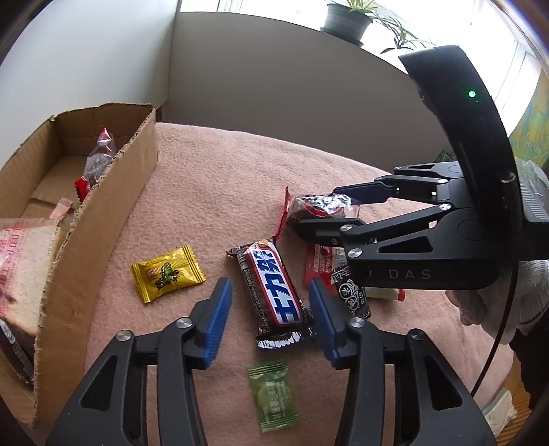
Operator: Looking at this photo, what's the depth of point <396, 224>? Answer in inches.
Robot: 3.9 inches
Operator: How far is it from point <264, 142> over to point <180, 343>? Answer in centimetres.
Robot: 23.8 centimetres
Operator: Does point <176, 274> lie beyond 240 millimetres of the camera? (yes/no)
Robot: no
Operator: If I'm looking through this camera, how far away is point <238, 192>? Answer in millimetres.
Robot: 189 millimetres
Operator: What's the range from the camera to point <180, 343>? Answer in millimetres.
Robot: 65 millimetres
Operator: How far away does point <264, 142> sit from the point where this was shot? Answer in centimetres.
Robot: 24.8 centimetres
